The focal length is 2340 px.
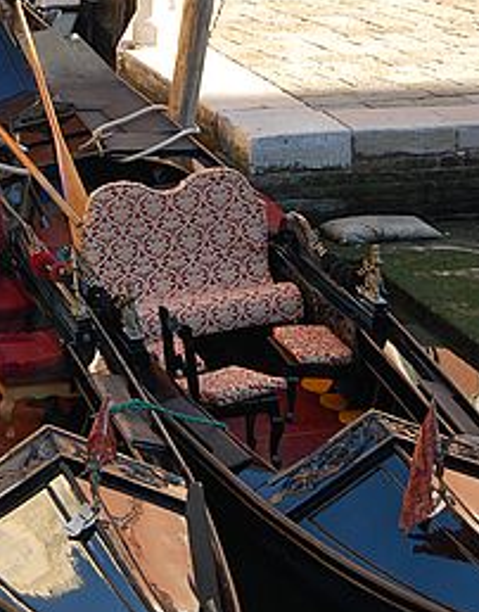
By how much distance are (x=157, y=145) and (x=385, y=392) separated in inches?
79.5

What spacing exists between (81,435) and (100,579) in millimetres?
817

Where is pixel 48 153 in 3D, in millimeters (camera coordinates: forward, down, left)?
(8062, -527, 658)

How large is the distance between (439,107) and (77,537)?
3.88 meters

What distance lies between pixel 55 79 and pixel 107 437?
147 inches

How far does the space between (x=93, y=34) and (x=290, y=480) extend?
6.05 meters

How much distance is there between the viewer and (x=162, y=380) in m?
5.79

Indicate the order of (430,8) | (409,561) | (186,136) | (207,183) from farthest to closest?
(430,8) > (186,136) > (207,183) > (409,561)

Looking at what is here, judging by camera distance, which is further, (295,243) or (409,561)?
(295,243)

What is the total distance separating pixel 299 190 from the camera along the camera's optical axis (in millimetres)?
8306

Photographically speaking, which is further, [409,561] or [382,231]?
[382,231]

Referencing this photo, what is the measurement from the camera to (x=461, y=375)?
7.13 metres

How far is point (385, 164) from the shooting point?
834cm

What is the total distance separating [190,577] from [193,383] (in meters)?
1.06

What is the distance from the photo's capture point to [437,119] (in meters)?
8.41

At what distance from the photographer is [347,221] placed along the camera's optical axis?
8.21 m

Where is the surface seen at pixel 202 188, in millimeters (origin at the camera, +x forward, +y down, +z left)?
(6375, -319, 100)

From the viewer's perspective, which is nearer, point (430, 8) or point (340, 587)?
point (340, 587)

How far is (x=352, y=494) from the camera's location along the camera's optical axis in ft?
17.6

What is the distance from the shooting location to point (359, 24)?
9.87 meters

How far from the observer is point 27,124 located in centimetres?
830

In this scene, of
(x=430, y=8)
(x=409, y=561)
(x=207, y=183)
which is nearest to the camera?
(x=409, y=561)

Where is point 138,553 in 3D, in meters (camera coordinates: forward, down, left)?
(4.98, 0.52, 0.21)
